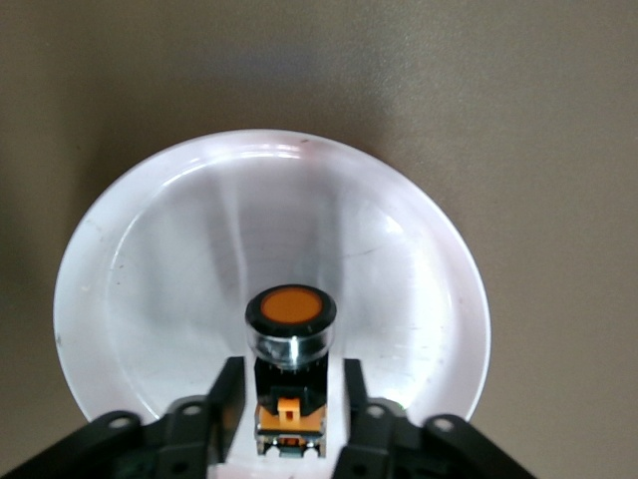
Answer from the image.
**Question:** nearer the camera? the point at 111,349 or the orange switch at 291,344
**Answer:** orange switch at 291,344

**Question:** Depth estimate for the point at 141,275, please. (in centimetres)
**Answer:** 17.3

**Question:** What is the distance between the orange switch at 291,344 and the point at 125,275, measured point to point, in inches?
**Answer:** 3.5

